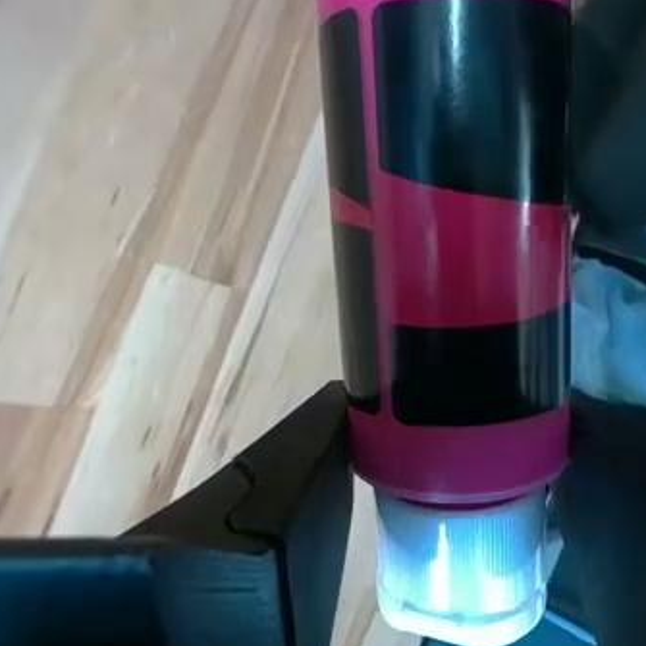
Q1. The gripper should point straight at the pink-and-black squeeze bottle at (x=444, y=33). How far must it move in each in-plane direction? Answer in inches.
A1. Adjust 0.2 in left and 2.4 in up.

Q2. Distance, please: fingertips to the white cap at (x=461, y=564). Answer in inches.
A2. Roughly 1.2 in.

